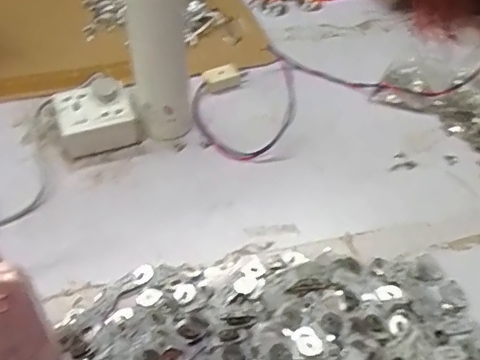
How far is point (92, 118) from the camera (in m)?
0.644
